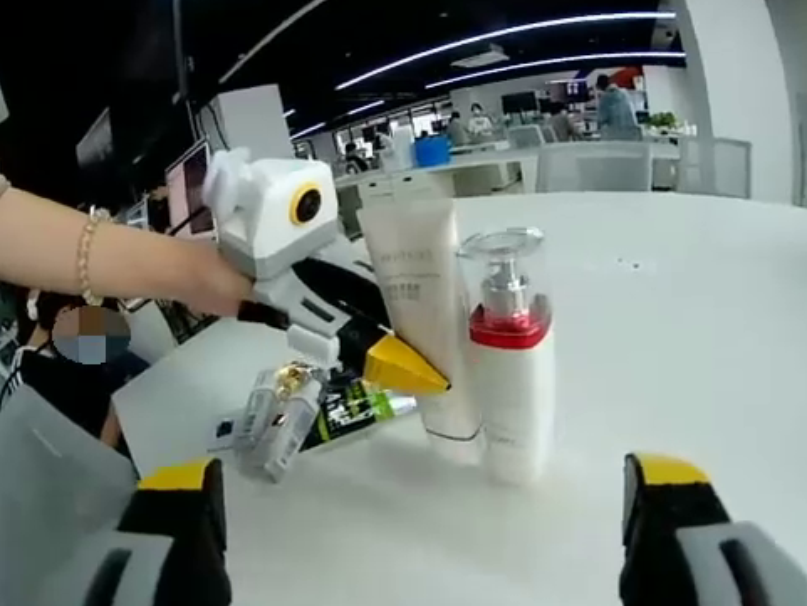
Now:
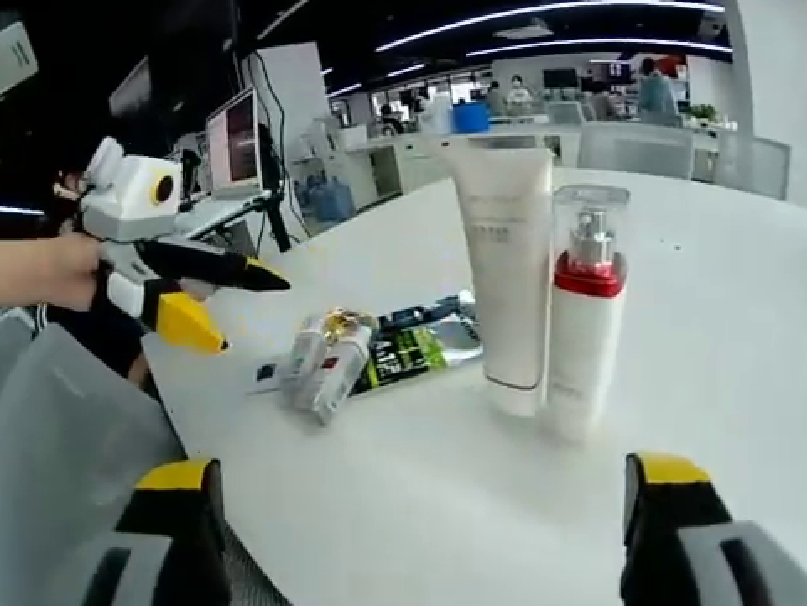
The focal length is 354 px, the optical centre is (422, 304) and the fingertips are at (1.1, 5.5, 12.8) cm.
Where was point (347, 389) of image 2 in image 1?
[297, 445]
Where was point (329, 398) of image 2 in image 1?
[279, 455]
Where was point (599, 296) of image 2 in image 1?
[518, 348]
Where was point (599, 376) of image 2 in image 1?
[535, 422]
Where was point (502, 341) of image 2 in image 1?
[431, 396]
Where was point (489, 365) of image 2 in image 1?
[425, 418]
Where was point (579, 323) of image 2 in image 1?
[502, 375]
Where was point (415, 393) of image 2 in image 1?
[365, 445]
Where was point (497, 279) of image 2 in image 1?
[415, 336]
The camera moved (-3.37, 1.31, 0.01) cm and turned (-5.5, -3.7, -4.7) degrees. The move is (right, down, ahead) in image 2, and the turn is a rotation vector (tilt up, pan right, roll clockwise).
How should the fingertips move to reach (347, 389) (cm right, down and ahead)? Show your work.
Same point in image 1: (297, 445)
Lens distortion: too large to triangulate
Depth by eye ~ 29.7 cm
Right of the camera ~ -6.5 cm
Down from the camera ~ 7.4 cm
From the fingertips = (right, down, depth) - fingertips = (-6.5, 7.4, 29.7) - (1.1, 5.5, 12.8) = (-7.6, 1.9, 16.9) cm
Between the fingers? no
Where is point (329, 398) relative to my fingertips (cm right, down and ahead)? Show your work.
Same point in image 1: (279, 455)
Lens distortion: too large to triangulate
Depth by eye ~ 27.5 cm
Right of the camera ~ -7.6 cm
Down from the camera ~ 7.7 cm
From the fingertips = (right, down, depth) - fingertips = (-7.6, 7.7, 27.5) - (1.1, 5.5, 12.8) = (-8.7, 2.2, 14.7) cm
Between the fingers? no
